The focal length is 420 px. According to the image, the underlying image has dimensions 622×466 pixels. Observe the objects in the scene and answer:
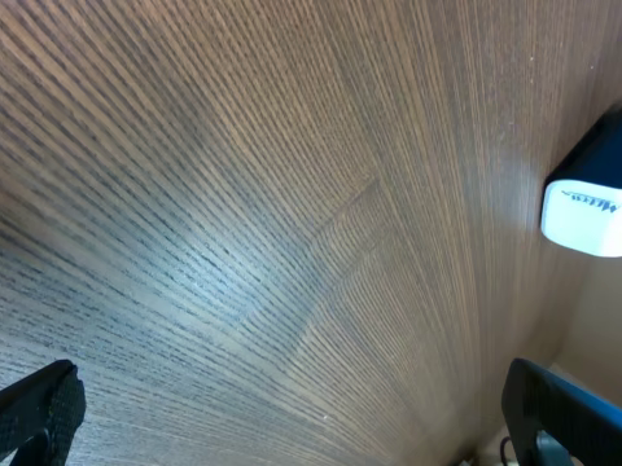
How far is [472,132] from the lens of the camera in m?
0.21

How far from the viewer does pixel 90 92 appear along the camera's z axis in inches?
3.57

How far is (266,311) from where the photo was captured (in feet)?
0.55

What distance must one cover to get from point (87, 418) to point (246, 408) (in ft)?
0.25

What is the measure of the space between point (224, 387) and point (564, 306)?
63.0cm

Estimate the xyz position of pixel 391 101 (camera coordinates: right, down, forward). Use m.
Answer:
(0.030, -0.049, 0.159)

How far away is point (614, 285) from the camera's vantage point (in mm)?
612

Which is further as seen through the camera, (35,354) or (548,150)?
(548,150)

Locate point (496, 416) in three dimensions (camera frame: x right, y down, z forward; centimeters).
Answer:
(32.2, 31.8, 73.7)

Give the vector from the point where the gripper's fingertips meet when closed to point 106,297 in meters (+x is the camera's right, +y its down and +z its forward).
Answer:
(-0.053, -0.016, 0.023)

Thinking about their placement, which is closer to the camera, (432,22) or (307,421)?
(432,22)

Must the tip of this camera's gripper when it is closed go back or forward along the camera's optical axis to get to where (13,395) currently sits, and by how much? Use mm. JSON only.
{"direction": "back", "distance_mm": 22}

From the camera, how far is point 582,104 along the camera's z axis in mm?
290

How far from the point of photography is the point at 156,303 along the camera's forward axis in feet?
0.43

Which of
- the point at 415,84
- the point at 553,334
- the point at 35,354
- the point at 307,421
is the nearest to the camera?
the point at 35,354

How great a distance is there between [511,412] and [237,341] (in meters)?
0.10

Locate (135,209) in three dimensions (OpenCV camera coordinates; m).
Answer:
(-0.047, -0.006, 0.111)

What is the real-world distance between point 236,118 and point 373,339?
173mm

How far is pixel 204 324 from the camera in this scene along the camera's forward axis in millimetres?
149

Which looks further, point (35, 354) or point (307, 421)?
point (307, 421)

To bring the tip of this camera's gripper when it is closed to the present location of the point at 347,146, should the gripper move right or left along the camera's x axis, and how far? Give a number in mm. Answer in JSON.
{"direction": "right", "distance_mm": 18}

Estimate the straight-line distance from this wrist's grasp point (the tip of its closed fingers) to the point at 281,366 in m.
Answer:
0.11

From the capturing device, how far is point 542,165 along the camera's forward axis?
11.58 inches

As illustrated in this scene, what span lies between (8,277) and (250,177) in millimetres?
70

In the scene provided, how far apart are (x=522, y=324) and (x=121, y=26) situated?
20.91 inches

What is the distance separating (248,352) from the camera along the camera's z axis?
0.17 meters

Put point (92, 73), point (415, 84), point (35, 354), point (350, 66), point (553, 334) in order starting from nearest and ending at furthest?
1. point (92, 73)
2. point (35, 354)
3. point (350, 66)
4. point (415, 84)
5. point (553, 334)
